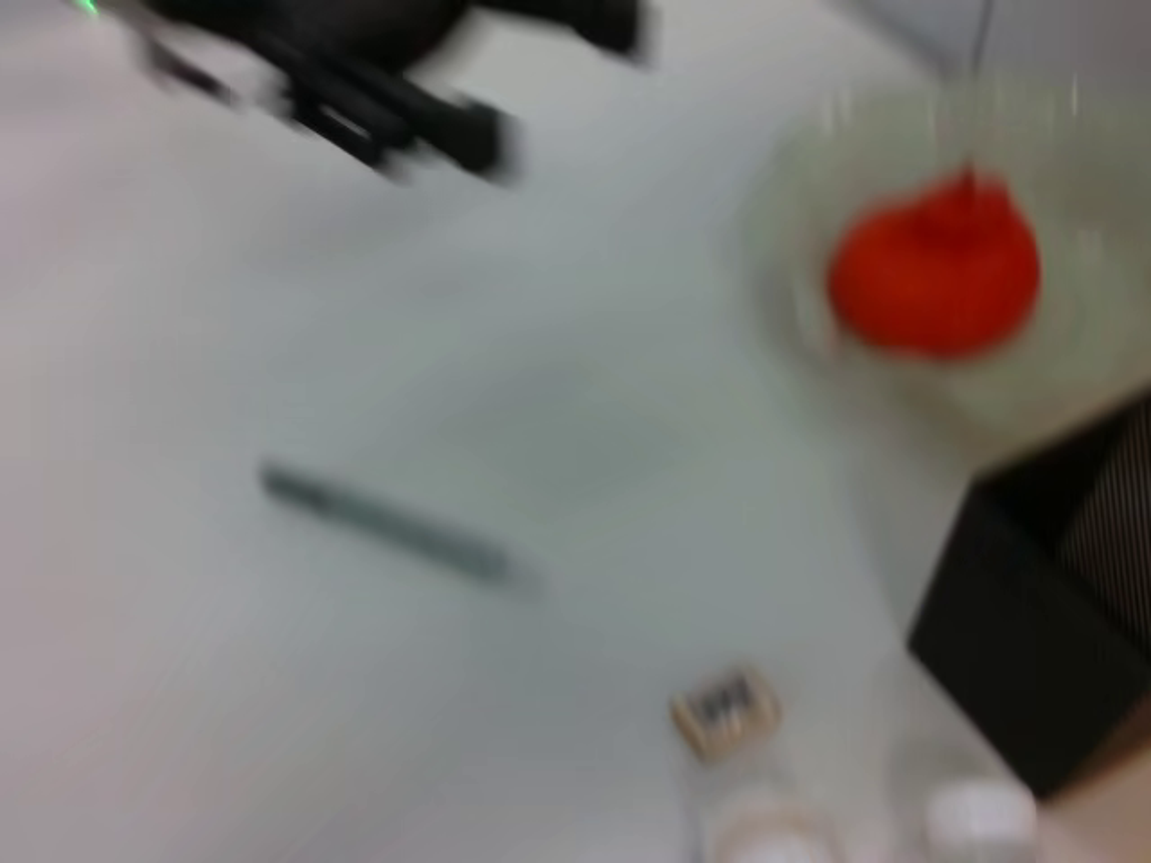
Operator: Is the red-orange orange at (936, 270) small enough across to fit a 60 millimeters opening? Answer yes or no.
Robot: no
Operator: which one closer to camera, the eraser at (727, 711) or the pale-green fruit plate at (1088, 351)?
Robot: the eraser
